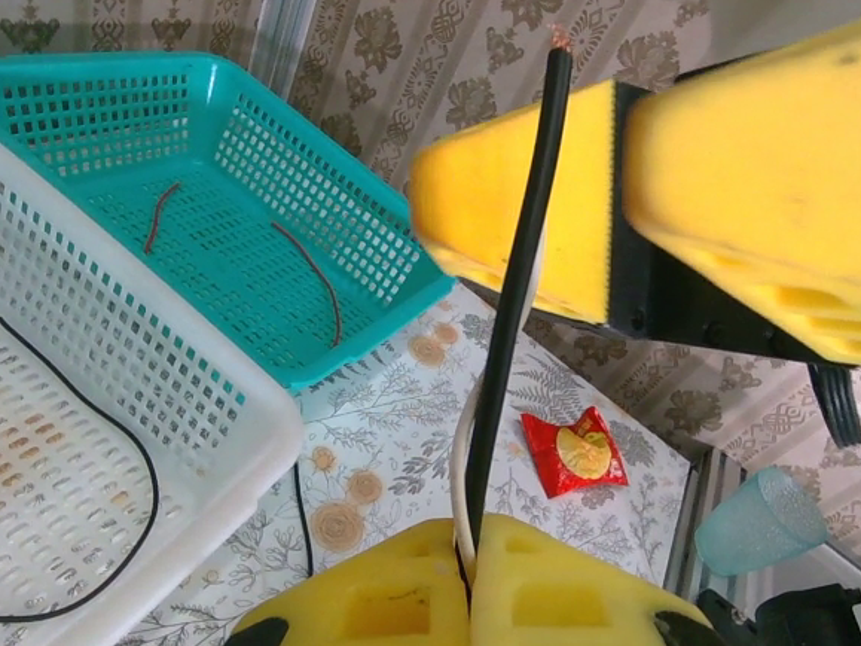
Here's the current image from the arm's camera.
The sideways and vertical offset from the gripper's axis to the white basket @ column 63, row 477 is 9.6 in left and 6.2 in down.
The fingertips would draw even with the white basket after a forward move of 8.2 in.
